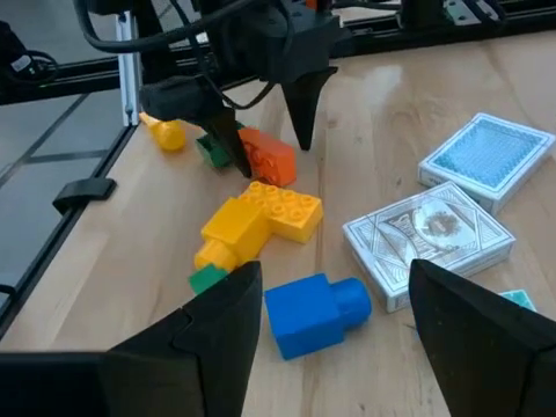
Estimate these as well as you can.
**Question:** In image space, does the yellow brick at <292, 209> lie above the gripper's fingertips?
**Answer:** Yes

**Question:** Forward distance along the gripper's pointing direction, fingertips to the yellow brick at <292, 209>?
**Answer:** 17 cm

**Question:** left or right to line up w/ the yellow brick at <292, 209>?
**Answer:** Left

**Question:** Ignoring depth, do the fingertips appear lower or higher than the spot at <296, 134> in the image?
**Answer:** Lower

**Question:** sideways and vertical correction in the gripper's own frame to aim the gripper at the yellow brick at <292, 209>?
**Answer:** Left 2 cm, then down 4 cm

